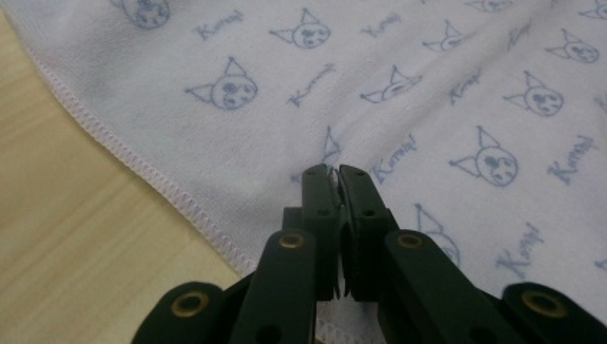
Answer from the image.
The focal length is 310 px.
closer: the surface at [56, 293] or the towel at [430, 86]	the surface at [56, 293]
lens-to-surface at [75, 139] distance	0.119 meters
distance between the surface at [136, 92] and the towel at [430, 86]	0.139 meters
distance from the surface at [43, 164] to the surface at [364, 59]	0.149 meters
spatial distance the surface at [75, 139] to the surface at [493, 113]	0.197 meters
